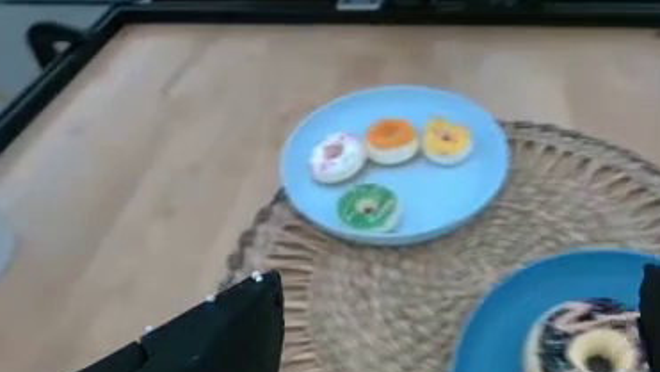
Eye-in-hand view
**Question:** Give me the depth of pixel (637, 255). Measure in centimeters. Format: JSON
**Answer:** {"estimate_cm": 34.3}

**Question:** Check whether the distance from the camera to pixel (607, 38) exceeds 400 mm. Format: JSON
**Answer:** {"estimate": true}

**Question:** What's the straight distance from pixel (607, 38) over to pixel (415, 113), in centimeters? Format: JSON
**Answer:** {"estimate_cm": 26.2}

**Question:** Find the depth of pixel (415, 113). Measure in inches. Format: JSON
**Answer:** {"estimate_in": 20.2}

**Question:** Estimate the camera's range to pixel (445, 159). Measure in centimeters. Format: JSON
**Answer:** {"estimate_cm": 46.4}

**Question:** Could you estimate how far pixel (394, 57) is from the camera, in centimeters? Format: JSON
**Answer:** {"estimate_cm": 62.7}

